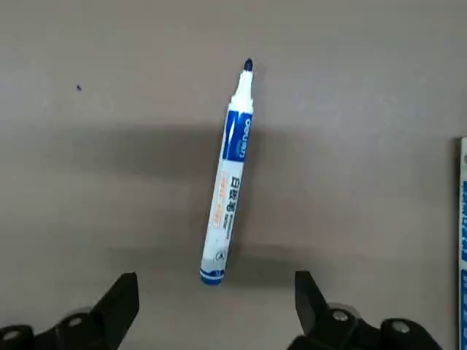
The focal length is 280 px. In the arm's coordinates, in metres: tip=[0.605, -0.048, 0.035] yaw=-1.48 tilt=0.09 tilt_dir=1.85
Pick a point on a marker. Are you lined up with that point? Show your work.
Marker: at (228, 175)
Spot straight below the gripper: (223, 261)
Offset right in the image: about 0.004 m
Offset up in the image: about 0.053 m
Image right, in the arm's axes = (cos(yaw), sin(yaw)) = (cos(-1.48), sin(-1.48)) = (0.091, -0.996)
Image up, in the arm's axes = (-sin(yaw), cos(yaw)) = (0.996, 0.091)
Move = offset right * image right + offset up * image up = 0.004 * (0.091, -0.996) + 0.053 * (0.996, 0.091) = (0.053, 0.001) m
Goal = tip + move = (0.605, -0.048) + (0.053, 0.001) = (0.658, -0.047) m
Length of the move = sqrt(0.053^2 + 0.001^2) = 0.053 m
Lined up (within 0.02 m)? 0.053 >= 0.02, so no
